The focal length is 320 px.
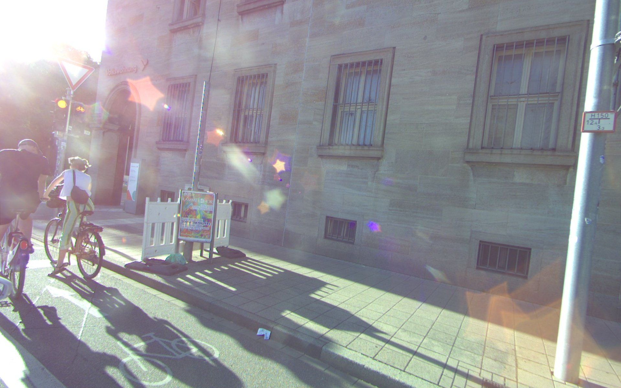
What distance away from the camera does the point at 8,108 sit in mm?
31844

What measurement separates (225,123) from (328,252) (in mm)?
5021

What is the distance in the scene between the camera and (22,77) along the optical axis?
108ft

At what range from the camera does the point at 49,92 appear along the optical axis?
34.5 metres

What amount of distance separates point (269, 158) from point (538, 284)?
258 inches

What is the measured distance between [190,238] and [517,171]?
237 inches

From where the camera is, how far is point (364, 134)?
727 cm

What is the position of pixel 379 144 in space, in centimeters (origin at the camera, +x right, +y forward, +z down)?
(152, 712, -125)

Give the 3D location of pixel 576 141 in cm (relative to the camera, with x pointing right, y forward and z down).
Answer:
(446, 538, -100)

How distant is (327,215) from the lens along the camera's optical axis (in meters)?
7.76

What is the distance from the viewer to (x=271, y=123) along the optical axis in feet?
28.9

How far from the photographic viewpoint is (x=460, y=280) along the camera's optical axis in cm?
615

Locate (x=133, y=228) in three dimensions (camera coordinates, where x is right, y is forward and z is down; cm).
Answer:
(-511, 913, 71)

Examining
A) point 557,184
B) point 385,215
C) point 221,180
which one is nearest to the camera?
point 557,184

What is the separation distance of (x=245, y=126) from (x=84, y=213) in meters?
5.43

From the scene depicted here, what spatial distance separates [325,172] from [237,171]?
292 cm

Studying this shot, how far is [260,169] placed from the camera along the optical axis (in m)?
8.92

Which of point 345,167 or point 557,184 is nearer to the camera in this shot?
point 557,184

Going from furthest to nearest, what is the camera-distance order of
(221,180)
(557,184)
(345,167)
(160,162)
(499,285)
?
(160,162), (221,180), (345,167), (499,285), (557,184)

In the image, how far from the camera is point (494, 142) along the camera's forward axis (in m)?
6.05

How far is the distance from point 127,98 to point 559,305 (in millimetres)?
15793

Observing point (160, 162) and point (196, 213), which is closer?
point (196, 213)
